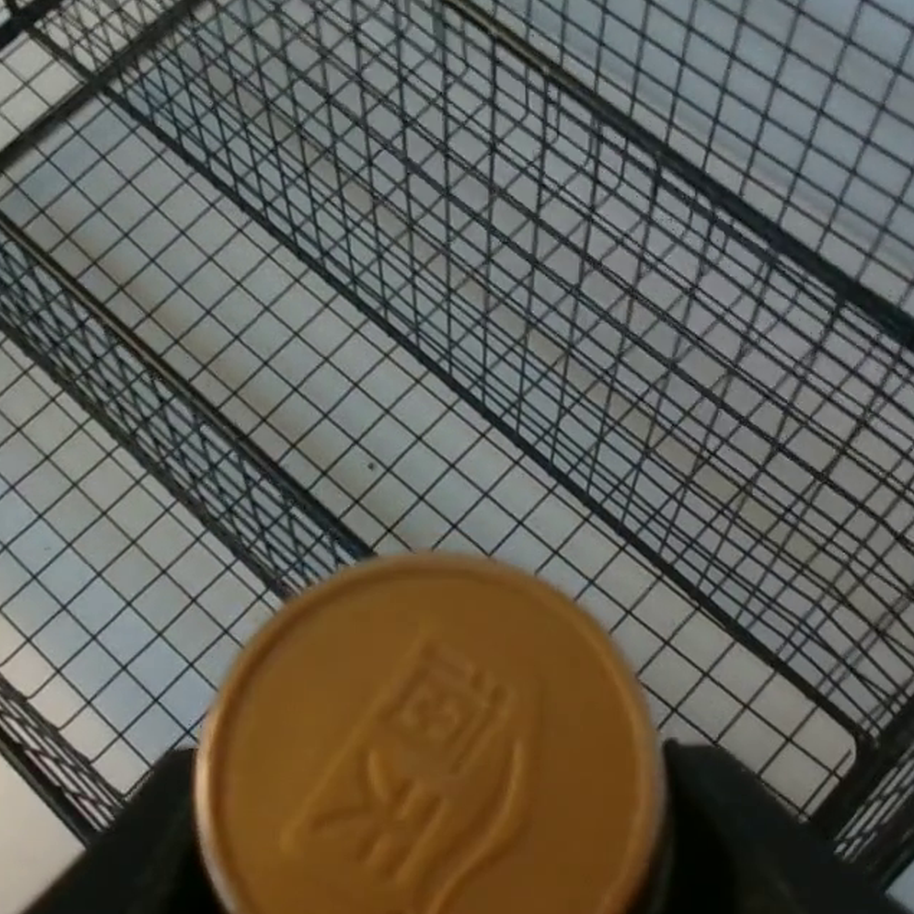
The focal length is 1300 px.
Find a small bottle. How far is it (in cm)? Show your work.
Position in the image: (433, 783)
Edge pixels: (196, 777), (664, 777)
Apparent size = 664 - 196 = 468 px
Real size ≈ 3.3 cm
Depth = focal length * real size / apparent size = 1300 * 3.3 / 468 = 9.2 cm
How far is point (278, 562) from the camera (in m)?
0.406
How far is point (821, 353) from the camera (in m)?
0.417
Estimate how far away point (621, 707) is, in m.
0.093
